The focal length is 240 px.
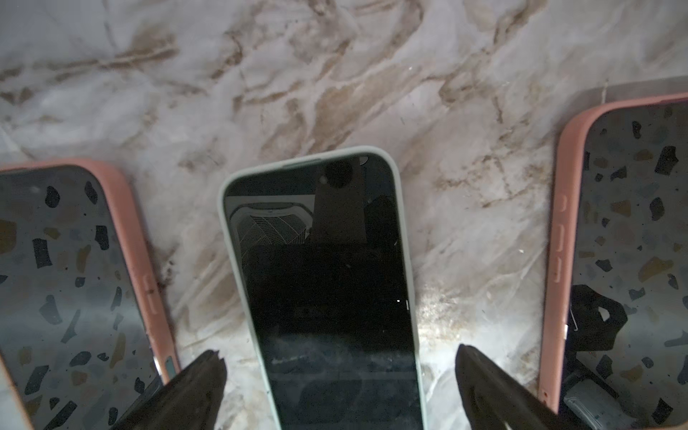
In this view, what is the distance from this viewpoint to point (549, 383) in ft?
0.385

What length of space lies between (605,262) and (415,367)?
0.303 ft

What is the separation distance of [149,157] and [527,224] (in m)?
0.169

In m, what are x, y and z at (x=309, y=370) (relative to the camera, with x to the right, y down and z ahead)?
(-0.014, 0.063, 0.111)

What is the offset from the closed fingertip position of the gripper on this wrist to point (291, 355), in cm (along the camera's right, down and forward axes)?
(-2.2, 0.5, 1.4)

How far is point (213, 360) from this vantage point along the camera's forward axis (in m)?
0.087

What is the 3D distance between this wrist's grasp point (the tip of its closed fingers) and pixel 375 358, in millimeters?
23

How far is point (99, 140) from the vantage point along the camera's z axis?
10.1 cm

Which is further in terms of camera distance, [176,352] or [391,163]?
[176,352]

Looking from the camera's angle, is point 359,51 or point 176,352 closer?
point 359,51

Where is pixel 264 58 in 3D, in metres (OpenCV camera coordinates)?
(-0.030, -0.062, 0.096)

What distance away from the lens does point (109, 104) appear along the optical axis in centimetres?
9.9

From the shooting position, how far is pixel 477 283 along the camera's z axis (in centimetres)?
11.5

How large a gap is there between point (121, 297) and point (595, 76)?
216mm

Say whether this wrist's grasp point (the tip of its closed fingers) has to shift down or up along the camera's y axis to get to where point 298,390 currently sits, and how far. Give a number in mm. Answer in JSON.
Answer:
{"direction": "down", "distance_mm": 22}

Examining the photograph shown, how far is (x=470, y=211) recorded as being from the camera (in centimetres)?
10.9

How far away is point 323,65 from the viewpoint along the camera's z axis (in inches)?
3.83

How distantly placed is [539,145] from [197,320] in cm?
17.3

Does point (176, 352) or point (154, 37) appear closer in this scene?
point (154, 37)

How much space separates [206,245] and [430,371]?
124 mm

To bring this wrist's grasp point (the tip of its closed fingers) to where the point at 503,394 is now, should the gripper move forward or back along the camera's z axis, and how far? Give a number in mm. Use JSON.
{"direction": "back", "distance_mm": 28}

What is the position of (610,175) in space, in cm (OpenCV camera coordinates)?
(10.8, -1.9, 9.7)

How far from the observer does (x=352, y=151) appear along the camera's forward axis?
0.093 meters

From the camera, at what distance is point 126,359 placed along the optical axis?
0.107 metres

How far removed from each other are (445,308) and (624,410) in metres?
0.100
